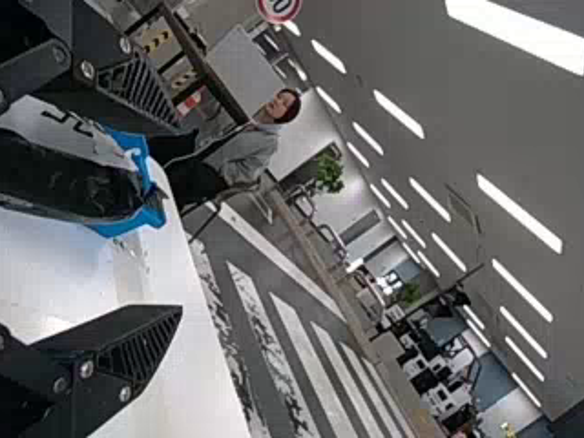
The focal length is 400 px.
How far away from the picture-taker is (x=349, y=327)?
6.72m

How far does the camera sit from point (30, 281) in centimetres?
39.9

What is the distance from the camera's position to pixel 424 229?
7432 mm

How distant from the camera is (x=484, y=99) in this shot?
3.49 metres

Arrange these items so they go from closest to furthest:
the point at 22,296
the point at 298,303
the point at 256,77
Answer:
the point at 22,296
the point at 256,77
the point at 298,303

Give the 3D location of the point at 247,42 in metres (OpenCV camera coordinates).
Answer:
(-0.213, -0.851, 1.918)

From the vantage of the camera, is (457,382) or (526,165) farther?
(457,382)

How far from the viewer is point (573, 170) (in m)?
2.95

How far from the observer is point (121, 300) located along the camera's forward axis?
499mm

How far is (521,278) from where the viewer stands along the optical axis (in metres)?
5.64

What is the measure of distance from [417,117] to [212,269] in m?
3.57

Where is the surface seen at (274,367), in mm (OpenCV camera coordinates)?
(-119, 1066, 2850)

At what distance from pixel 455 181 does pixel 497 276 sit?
208.8cm

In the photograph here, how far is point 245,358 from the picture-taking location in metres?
2.56

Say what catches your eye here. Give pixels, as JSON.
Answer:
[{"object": "packet", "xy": [61, 181]}]

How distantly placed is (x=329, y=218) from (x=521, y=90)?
186.37 inches

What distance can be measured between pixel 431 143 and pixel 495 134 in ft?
5.52

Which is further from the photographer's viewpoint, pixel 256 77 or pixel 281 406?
pixel 281 406
